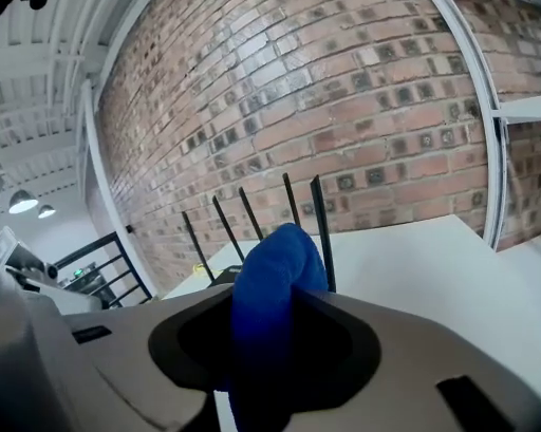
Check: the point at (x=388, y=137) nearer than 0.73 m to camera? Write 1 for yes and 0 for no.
1
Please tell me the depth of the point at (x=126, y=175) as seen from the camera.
1.022 m
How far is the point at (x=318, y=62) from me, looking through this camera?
0.311 m
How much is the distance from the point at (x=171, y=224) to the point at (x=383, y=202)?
1.067 m
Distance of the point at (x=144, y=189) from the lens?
0.933 m
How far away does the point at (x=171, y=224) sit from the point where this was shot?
0.904 m
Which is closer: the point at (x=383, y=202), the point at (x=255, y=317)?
the point at (x=255, y=317)
